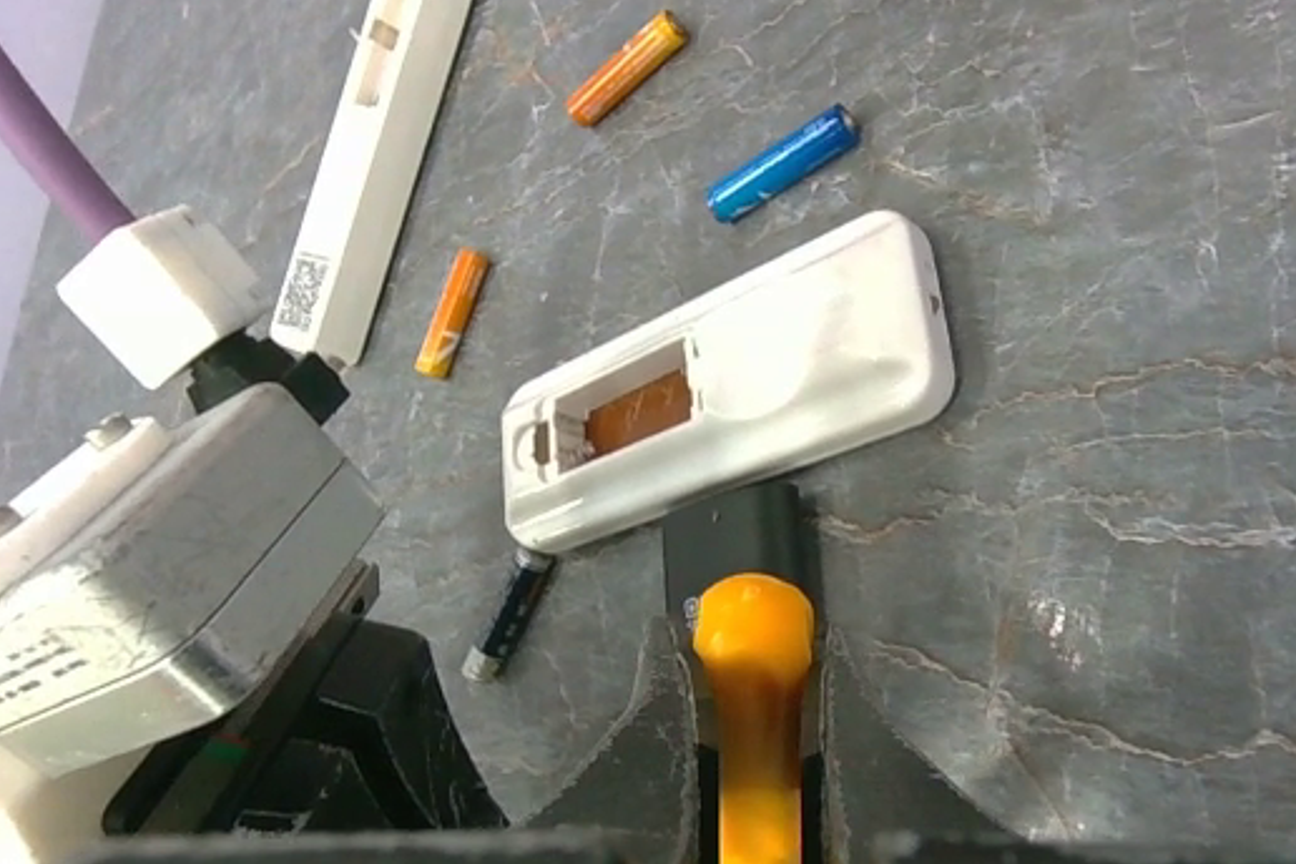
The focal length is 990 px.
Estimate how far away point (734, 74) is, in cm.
27.0
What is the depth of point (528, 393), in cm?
27.2
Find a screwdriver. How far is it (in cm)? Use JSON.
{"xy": [752, 629], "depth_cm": 12.5}
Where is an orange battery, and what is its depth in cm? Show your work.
Position in the image: (664, 36)
Opposite edges: (574, 120), (676, 23)
Apparent size = sqrt((676 - 574)^2 + (120 - 23)^2) = 141 px
True size: about 4.3 cm
Distance from the camera = focal length * true size / apparent size = 990 * 4.3 / 141 = 30.2 cm
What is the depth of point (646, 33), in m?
0.280
